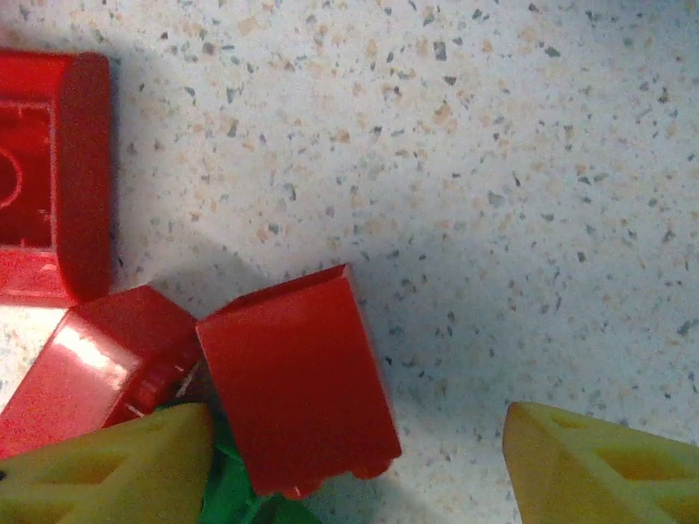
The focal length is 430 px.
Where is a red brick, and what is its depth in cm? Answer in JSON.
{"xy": [296, 394], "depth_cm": 8.6}
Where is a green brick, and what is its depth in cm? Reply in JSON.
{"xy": [235, 497], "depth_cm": 10.3}
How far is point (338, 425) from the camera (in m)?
0.087
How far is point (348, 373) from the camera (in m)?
0.086
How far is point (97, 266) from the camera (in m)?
0.105
